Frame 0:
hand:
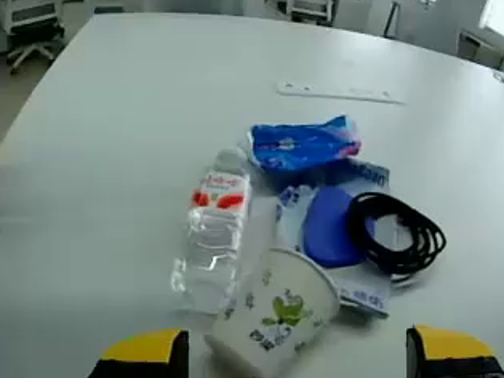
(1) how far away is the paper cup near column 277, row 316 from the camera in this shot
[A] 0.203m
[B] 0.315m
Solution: [A] 0.203m
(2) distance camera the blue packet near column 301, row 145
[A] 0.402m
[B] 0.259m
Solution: [A] 0.402m
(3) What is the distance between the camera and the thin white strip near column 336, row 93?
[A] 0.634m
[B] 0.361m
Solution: [A] 0.634m
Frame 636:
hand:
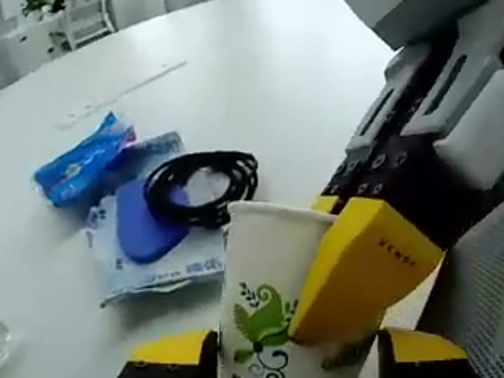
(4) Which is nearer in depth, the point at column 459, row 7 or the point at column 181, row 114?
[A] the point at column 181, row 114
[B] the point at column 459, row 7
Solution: [B] the point at column 459, row 7
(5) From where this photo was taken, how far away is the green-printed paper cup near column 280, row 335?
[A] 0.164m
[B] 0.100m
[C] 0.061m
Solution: [B] 0.100m
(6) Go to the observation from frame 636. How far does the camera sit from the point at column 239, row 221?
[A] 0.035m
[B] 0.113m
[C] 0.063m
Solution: [B] 0.113m
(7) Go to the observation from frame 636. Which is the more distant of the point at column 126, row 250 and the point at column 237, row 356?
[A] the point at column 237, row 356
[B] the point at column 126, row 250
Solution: [B] the point at column 126, row 250
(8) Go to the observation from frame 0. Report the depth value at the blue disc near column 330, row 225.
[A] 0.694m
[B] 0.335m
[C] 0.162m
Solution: [B] 0.335m
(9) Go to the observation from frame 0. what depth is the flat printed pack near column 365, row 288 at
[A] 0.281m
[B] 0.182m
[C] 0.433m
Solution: [A] 0.281m
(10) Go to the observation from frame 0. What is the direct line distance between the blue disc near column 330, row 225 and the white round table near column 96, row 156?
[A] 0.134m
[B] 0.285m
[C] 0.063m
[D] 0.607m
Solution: [B] 0.285m
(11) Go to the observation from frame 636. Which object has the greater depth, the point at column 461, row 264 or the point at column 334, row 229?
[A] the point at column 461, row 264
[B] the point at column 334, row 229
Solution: [A] the point at column 461, row 264
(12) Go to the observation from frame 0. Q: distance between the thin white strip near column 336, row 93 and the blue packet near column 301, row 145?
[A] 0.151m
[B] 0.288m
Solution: [B] 0.288m
